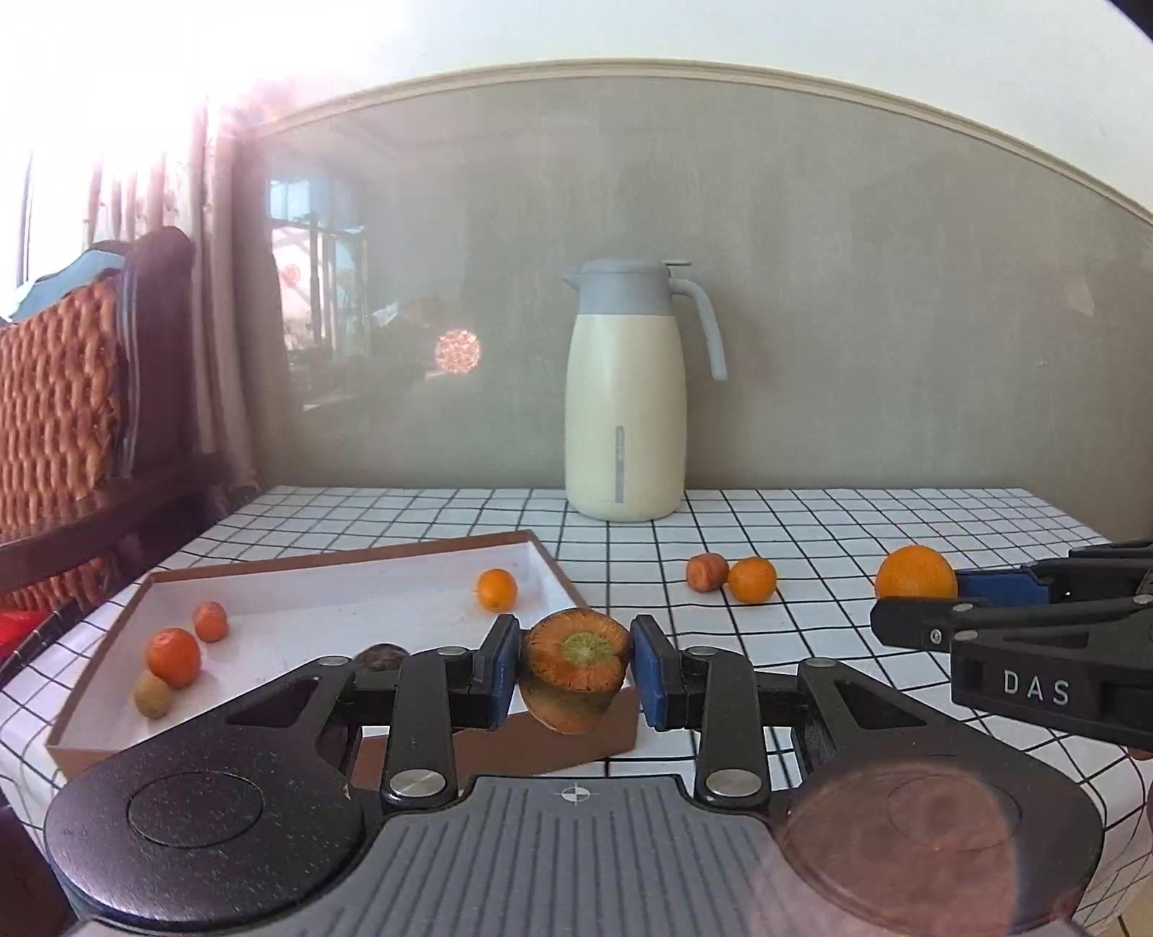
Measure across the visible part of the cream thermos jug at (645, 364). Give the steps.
Real size ≈ 27.0 cm
Endpoints: (645, 521), (646, 259)
Size in the image = √((646 − 645)² + (521 − 259)²) = 262 px
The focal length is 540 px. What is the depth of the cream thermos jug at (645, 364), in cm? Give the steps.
Depth = focal length × real size / size in the image = 540 × 27.0 / 262 = 55.6 cm
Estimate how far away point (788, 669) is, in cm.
32.3
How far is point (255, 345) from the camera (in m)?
0.67
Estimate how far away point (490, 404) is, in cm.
68.0
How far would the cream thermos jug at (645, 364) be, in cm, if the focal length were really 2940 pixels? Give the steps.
Depth = focal length × real size / size in the image = 2940 × 27.0 / 262 = 303.0 cm
